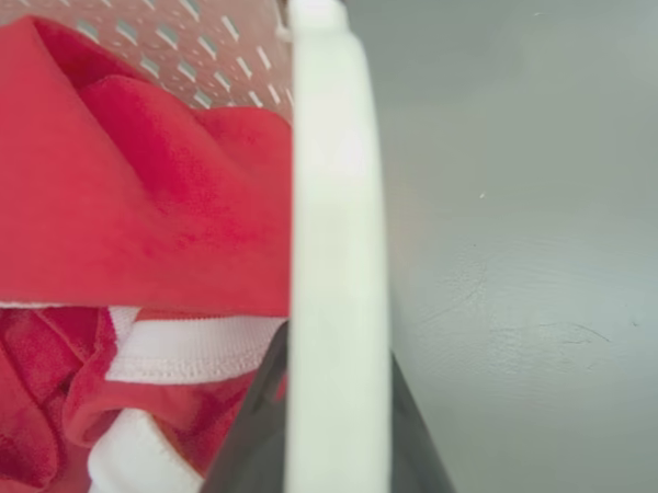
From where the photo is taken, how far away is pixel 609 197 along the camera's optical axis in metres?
0.248

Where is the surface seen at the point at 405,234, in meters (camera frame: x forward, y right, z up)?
(0.269, 0.038, 0.005)

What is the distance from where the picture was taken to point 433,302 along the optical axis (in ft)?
0.853

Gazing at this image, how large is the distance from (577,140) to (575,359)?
0.102 metres

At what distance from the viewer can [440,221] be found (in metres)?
0.266

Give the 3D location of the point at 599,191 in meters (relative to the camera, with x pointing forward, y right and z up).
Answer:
(0.250, 0.124, 0.025)

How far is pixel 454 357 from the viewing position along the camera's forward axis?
0.253 metres

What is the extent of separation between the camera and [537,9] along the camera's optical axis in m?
0.272

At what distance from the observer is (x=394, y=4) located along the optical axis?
0.950 ft

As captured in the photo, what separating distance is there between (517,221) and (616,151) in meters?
0.054

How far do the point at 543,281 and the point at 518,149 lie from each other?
6.4cm

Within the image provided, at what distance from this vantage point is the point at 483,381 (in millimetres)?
247

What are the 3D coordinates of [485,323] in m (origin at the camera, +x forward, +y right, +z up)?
(0.252, 0.074, -0.036)

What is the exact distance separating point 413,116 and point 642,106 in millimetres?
104

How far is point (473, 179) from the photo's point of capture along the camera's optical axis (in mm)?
266

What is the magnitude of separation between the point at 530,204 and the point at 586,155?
0.033 m

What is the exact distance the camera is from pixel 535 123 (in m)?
0.263

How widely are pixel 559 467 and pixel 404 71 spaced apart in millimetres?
204
